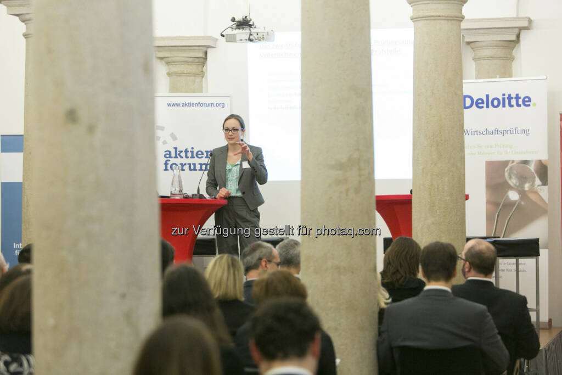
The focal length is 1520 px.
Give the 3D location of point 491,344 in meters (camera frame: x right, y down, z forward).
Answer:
(0.88, 0.66, 6.35)

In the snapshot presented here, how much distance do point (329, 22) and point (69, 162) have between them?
3.83 m

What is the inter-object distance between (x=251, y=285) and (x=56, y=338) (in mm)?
4602

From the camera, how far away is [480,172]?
53.5ft

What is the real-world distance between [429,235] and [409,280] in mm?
2726

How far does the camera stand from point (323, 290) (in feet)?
23.2

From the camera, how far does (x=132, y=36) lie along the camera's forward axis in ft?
11.4

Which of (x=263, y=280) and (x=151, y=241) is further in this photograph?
(x=263, y=280)

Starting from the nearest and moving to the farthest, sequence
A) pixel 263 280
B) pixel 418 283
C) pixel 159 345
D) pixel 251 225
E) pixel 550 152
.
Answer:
pixel 159 345 < pixel 263 280 < pixel 418 283 < pixel 251 225 < pixel 550 152

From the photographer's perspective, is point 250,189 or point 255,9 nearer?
point 250,189

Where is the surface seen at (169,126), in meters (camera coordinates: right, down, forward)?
(-1.29, -0.70, 17.49)

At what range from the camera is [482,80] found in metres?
16.1

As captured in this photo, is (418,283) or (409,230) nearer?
(418,283)

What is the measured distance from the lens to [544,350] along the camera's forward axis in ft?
39.2

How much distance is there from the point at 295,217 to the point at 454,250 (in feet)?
40.4

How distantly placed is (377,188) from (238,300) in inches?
479

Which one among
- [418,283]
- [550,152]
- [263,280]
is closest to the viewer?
[263,280]

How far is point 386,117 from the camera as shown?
60.3 feet

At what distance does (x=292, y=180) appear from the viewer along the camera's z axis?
18936 millimetres

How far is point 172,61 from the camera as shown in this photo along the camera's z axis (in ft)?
65.9

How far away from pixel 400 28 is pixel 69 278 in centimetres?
1537

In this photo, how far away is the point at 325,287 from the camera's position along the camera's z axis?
7059mm

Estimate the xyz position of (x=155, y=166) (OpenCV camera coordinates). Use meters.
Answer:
(-0.30, -0.05, 3.61)
